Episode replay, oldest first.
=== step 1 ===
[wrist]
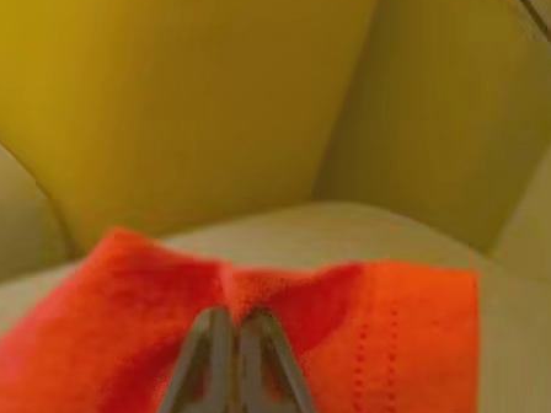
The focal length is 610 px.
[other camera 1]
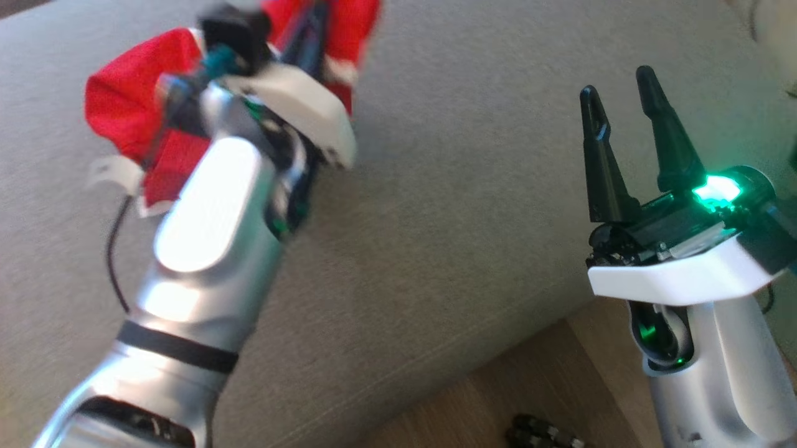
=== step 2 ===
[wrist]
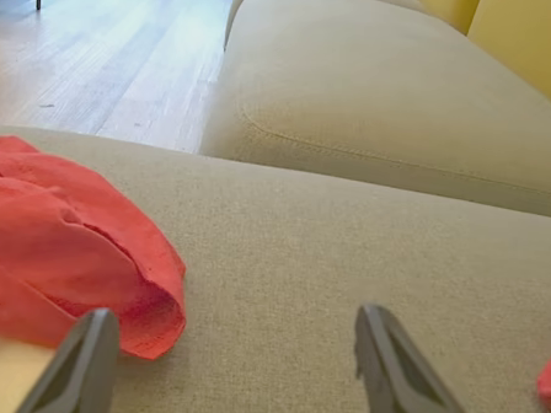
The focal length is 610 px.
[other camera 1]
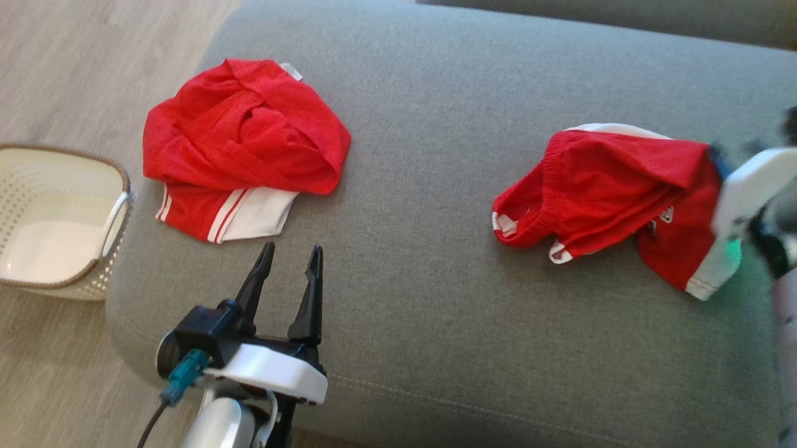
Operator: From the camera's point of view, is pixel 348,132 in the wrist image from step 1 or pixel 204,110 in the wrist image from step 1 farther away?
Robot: Pixel 348,132 in the wrist image from step 1.
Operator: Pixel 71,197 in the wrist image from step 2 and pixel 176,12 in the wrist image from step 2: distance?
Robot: 215.8 centimeters.
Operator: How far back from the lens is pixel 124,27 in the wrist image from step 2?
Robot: 200.5 centimeters.
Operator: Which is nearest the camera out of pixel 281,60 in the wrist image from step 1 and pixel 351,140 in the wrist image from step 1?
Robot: Pixel 281,60 in the wrist image from step 1.
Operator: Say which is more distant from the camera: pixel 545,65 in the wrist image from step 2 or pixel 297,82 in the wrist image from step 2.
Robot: Pixel 545,65 in the wrist image from step 2.
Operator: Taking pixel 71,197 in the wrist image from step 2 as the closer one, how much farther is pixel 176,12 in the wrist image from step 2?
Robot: 200.7 centimeters.
